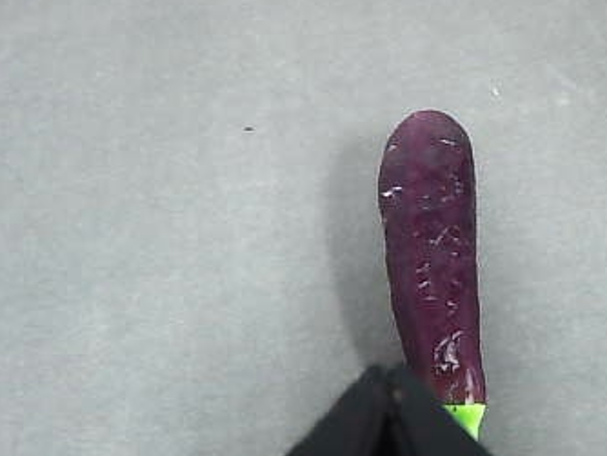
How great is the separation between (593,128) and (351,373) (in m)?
0.174

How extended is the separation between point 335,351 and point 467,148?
0.358 ft

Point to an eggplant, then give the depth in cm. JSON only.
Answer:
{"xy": [431, 251], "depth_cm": 33.2}

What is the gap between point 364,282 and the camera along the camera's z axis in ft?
1.244

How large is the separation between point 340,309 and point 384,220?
0.047 metres

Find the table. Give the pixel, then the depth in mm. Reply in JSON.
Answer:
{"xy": [66, 151], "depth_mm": 447}

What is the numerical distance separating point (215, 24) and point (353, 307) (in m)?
0.200

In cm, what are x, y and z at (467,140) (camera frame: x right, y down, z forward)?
(7.5, -4.0, 37.2)

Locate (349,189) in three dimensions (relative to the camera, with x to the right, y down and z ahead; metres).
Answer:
(0.023, -0.019, 0.407)

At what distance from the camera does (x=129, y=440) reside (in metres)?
0.359

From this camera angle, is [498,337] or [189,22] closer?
[498,337]

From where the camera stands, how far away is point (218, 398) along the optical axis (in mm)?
362

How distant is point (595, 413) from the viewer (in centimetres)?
33.0

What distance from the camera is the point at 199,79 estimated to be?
46.0cm

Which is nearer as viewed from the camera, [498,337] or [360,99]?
[498,337]

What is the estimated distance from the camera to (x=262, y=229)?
403 millimetres

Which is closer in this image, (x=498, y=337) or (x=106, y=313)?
(x=498, y=337)

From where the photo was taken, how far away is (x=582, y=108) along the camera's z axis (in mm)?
410

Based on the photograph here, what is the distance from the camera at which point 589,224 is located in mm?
375
